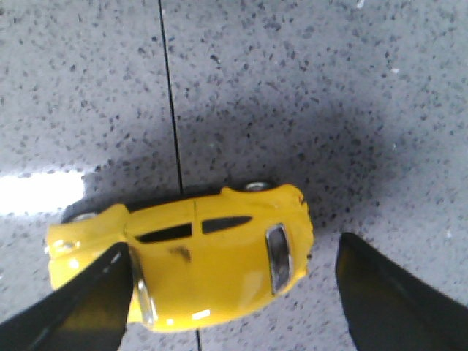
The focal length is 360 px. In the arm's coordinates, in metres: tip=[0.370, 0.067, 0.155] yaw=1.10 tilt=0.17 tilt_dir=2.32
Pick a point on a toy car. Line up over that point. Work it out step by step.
Toy car: at (216, 256)
Spot straight below the gripper: (241, 265)
Gap right in the image ≈ -0.008 m
Gap up in the image ≈ 0.004 m
Image right, in the arm's axes = (cos(yaw), sin(yaw)) = (cos(1.10), sin(1.10)) = (0.454, 0.891)
Image up, in the arm's axes = (-sin(yaw), cos(yaw)) = (-0.891, 0.454)
Move = gap right × image right + gap up × image up = -0.008 × (0.454, 0.891) + 0.004 × (-0.891, 0.454) = (-0.007, -0.005) m
Target = tip + move = (0.370, 0.067) + (-0.007, -0.005) = (0.363, 0.062) m
Length of the move = √((-0.007)² + (-0.005)²) = 0.009 m
Already lined up (within 0.02 m)? 0.009 < 0.02, so yes
